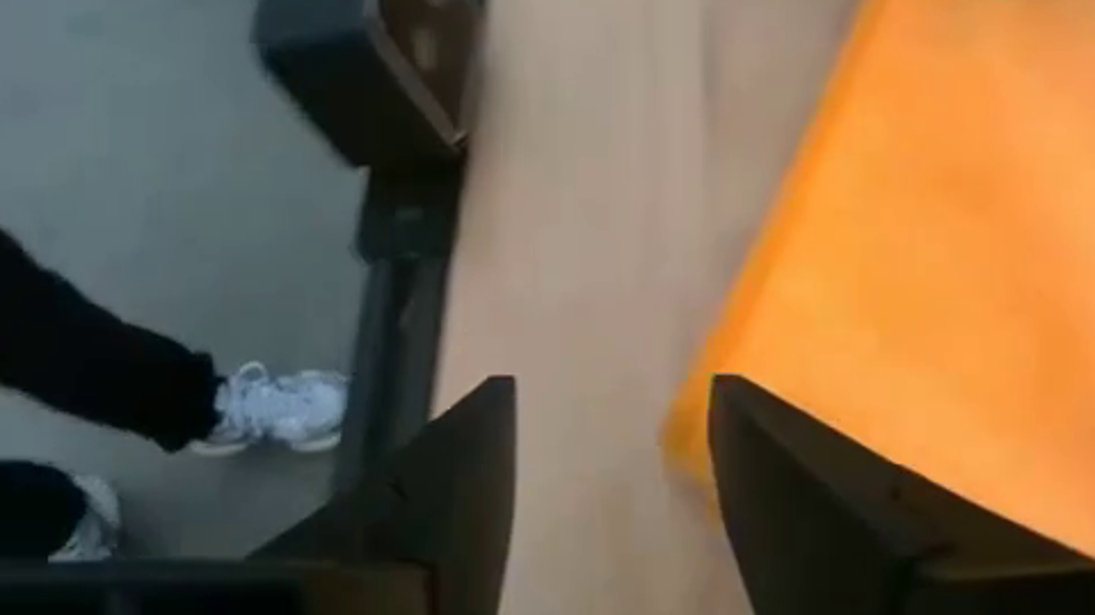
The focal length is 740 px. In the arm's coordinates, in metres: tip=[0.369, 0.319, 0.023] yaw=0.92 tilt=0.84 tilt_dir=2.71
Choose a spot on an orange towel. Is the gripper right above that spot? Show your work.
Orange towel: at (1009, 302)
Going straight down, the gripper lands at: (661, 454)
Gap right in the picture ≈ 0.067 m
Gap up in the picture ≈ 0.024 m
Picture right, in the arm's axes = (cos(yaw), sin(yaw)) = (cos(0.92), sin(0.92)) = (0.606, 0.796)
Picture up, in the arm's axes = (-sin(yaw), cos(yaw)) = (-0.796, 0.606)
Move = gap right × picture right + gap up × picture up = 0.067 × (0.606, 0.796) + 0.024 × (-0.796, 0.606) = (0.021, 0.068) m
Goal = tip + move = (0.369, 0.319) + (0.021, 0.068) = (0.390, 0.387) m
Distance to move = √(0.021² + 0.068²) = 0.071 m
Lined up (within 0.02 m)? 0.071 ≥ 0.02, so no
